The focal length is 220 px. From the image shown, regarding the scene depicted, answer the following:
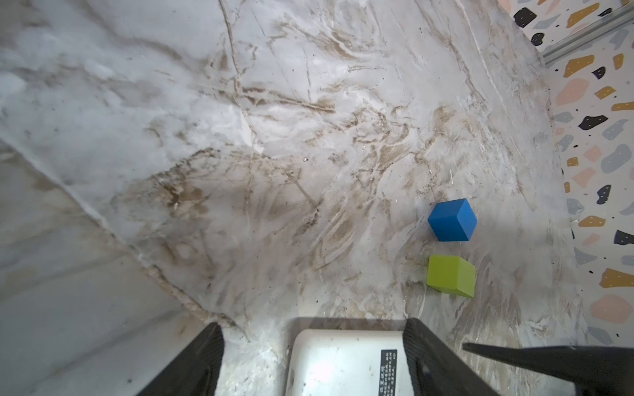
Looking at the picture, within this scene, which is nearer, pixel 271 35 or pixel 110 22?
pixel 110 22

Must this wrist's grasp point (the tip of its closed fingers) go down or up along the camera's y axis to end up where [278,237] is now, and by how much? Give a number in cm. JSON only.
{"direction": "up", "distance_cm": 3.2}

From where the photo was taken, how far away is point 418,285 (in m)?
0.22

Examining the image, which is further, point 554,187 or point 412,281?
point 554,187

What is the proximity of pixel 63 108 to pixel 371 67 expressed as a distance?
23.5 centimetres

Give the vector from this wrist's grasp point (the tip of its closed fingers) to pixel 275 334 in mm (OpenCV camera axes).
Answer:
(-23, 25, 50)

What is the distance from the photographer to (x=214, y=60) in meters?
0.15

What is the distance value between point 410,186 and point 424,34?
0.20 m

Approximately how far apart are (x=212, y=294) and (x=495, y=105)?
1.619 feet

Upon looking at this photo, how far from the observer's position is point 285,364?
0.14 meters

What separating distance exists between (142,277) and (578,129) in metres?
0.91

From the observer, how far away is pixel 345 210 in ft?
0.61

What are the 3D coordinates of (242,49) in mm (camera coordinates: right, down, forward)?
(-50, -105, 159)

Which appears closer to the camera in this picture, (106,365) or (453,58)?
(106,365)

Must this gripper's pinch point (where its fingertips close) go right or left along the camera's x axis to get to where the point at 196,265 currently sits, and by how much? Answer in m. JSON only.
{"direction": "left", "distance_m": 0.066}

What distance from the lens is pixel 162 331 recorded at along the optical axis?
0.381 ft

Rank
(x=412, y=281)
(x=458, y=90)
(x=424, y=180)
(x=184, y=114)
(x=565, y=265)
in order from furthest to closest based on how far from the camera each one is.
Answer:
(x=565, y=265)
(x=458, y=90)
(x=424, y=180)
(x=412, y=281)
(x=184, y=114)

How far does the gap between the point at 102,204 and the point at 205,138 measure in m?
0.06

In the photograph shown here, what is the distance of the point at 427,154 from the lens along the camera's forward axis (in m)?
0.26

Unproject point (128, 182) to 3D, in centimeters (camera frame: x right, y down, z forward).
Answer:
(-9.7, -1.3, 11.7)

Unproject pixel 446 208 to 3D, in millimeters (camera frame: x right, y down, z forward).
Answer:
(141, 0, 235)

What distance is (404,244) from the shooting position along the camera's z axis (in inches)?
8.55

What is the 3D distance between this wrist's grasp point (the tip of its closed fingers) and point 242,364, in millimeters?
66

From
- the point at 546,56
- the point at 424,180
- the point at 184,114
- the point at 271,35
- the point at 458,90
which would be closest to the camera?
the point at 184,114

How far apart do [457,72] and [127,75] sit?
1.268ft

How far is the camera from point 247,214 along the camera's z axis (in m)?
0.14

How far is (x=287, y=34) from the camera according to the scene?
0.18 meters
